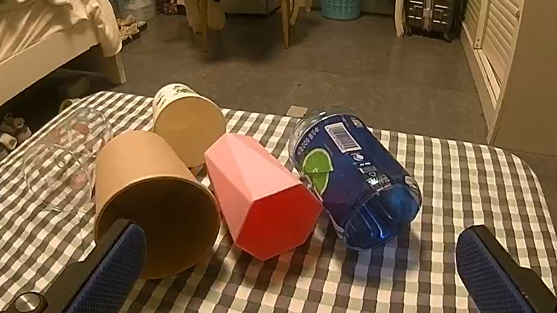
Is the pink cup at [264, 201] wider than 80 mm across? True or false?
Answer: False
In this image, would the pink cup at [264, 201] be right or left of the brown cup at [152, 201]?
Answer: Right
